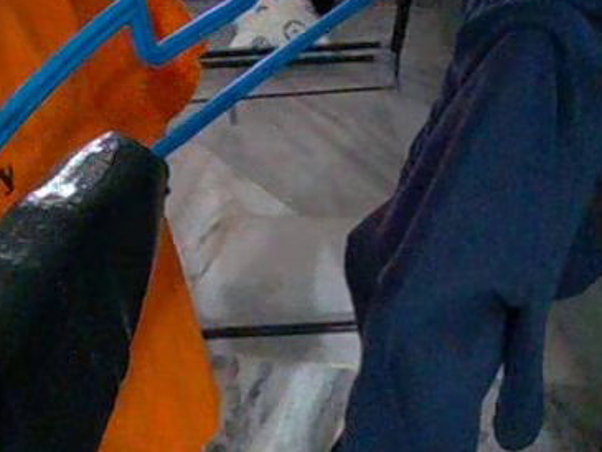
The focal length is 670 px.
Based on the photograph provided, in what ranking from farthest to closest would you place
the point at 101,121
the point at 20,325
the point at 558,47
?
the point at 101,121 > the point at 558,47 > the point at 20,325

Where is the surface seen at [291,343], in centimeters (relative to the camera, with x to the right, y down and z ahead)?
(-1.3, 17.4, 101.4)

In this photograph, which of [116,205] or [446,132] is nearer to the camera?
[116,205]

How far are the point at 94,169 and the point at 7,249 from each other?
0.02m

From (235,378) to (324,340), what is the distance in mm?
142

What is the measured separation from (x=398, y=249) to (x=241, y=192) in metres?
0.96

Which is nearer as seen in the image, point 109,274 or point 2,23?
point 109,274

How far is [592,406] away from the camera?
3.005 feet

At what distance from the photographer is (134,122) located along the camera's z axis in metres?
0.41

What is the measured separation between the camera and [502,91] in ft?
0.88

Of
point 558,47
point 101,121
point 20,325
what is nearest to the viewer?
point 20,325

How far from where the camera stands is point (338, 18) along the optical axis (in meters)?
0.38

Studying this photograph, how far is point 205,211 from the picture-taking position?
3.992 feet

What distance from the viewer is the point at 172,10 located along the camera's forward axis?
0.38 metres

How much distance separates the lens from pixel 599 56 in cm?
26.6

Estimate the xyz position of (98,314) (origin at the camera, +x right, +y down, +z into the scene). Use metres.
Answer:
(-0.023, 0.010, 0.077)

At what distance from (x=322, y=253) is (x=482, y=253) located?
0.85 metres

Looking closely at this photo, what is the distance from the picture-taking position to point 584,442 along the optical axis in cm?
88.4

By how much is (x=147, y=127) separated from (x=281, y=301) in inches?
26.94

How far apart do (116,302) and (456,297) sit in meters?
0.23

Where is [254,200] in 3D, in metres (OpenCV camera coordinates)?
(-0.084, -0.049, 1.228)

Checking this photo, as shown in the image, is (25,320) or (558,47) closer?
(25,320)

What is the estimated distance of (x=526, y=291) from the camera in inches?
11.78
